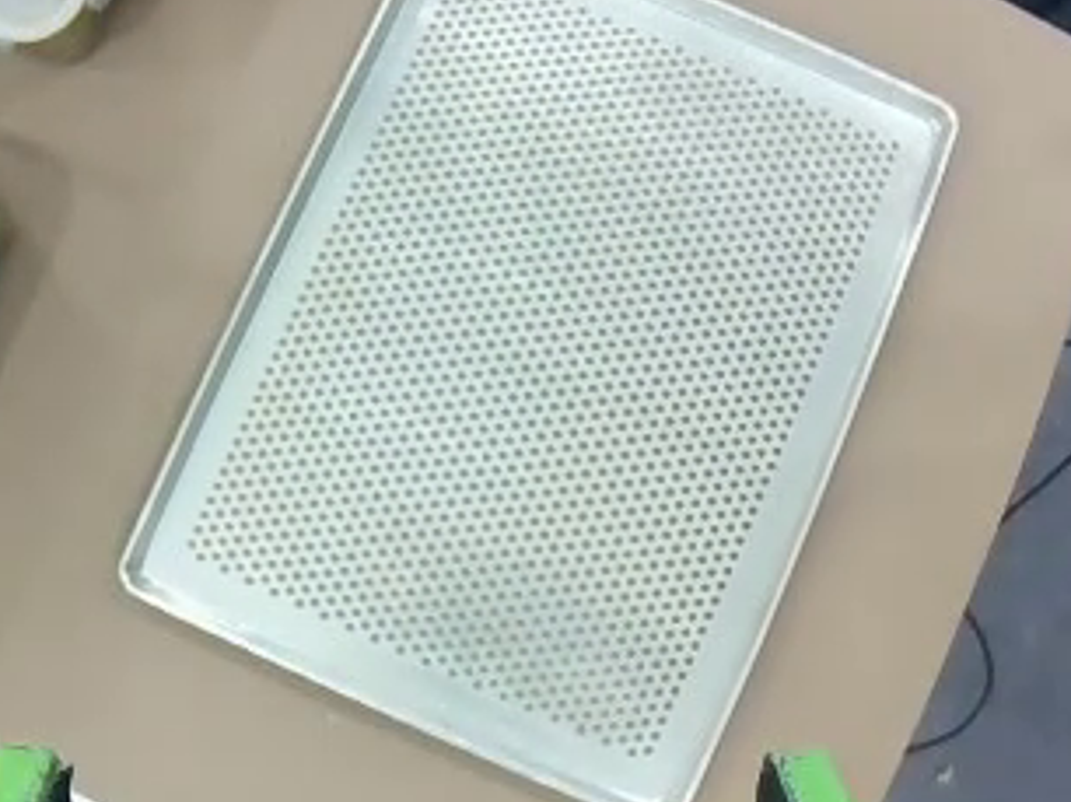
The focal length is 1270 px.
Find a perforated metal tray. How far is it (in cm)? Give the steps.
Pixel: (498, 471)
Edges: (391, 712), (709, 3)
Size in the image = sqrt((709 - 391)^2 + (712 - 3)^2) = 777 px
Actual size: about 40.6 cm
Depth = focal length * actual size / size in the image = 1270 * 40.6 / 777 = 66.4 cm
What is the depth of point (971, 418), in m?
0.62
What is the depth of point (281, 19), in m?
0.67
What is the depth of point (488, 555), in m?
0.63
